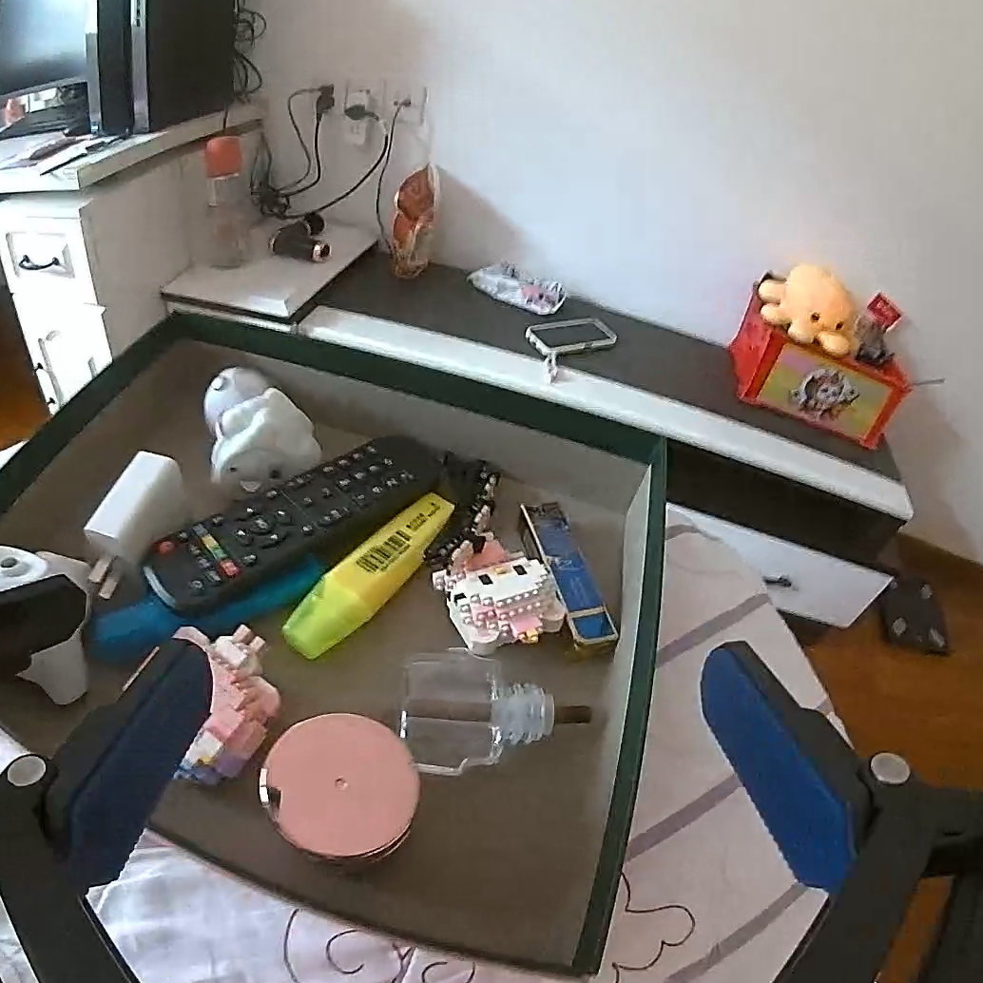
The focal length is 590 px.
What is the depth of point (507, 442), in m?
0.294
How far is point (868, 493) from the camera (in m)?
0.844
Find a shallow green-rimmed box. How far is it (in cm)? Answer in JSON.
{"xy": [631, 685], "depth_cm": 18.9}
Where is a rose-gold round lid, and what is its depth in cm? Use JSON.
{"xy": [341, 790], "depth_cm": 14.3}
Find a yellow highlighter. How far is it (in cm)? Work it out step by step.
Pixel: (370, 576)
Edge pixels: (349, 554), (392, 597)
Size in pixels = √((392 - 349)² + (597 - 554)²) = 61 px
Physical size ≈ 2.6 cm
Distance = focal length × physical size / size in pixels = 590 × 2.6 / 61 = 25.1 cm
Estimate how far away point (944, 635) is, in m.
1.088
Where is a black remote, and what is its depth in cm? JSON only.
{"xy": [294, 523], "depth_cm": 24.4}
